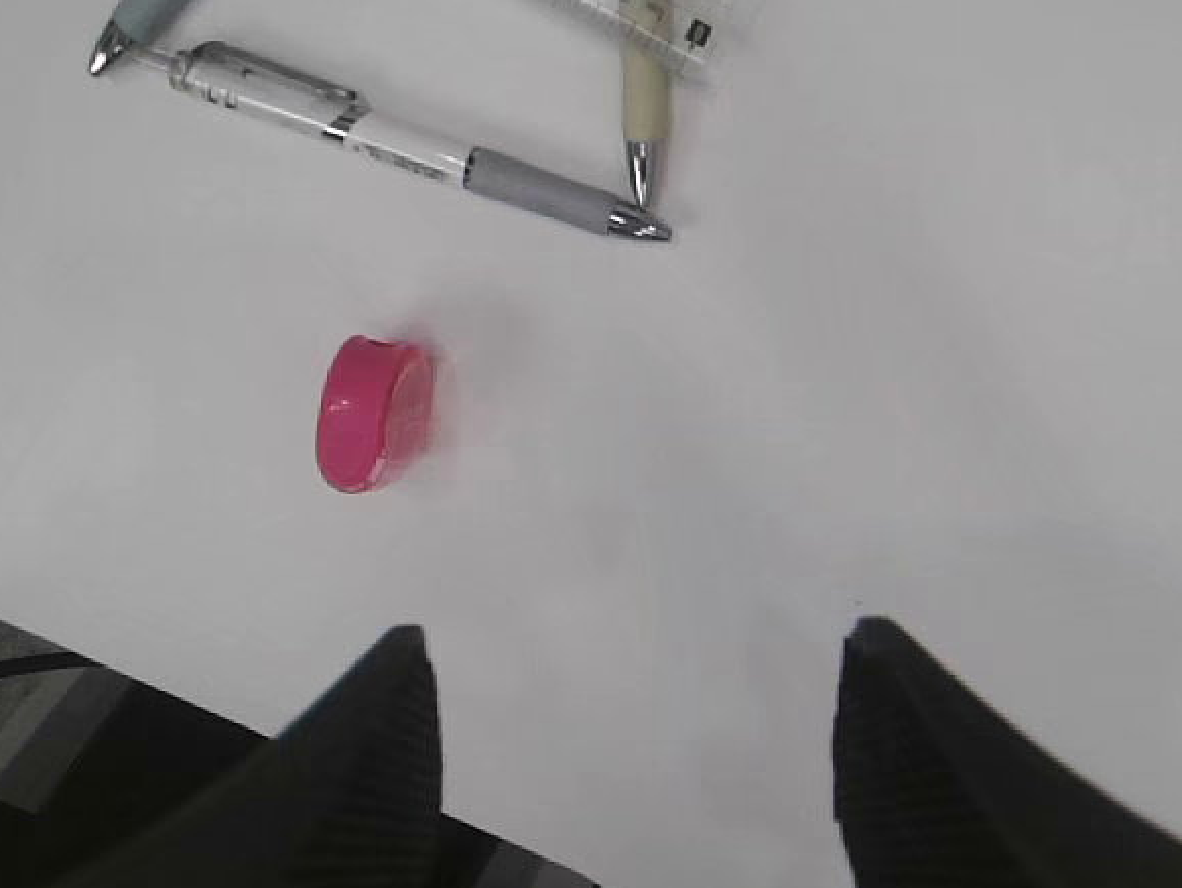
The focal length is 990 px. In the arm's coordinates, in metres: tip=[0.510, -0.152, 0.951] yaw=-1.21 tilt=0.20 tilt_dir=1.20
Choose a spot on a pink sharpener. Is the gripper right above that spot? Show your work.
Pink sharpener: at (376, 413)
Spot straight below the gripper: (708, 363)
Offset right in the image: about -0.083 m
Offset up in the image: about -0.008 m
Image right, in the arm's axes = (cos(yaw), sin(yaw)) = (cos(-1.21), sin(-1.21)) = (0.353, -0.936)
Image up, in the arm's axes = (-sin(yaw), cos(yaw)) = (0.936, 0.353)
Move = offset right * image right + offset up * image up = -0.083 * (0.353, -0.936) + (-0.008) * (0.936, 0.353) = (-0.037, 0.075) m
New position = tip + move = (0.510, -0.152) + (-0.037, 0.075) = (0.473, -0.077) m
Distance to move = sqrt((-0.037)^2 + 0.075^2) = 0.084 m
Lined up (within 0.02 m)? 0.084 >= 0.02, so no
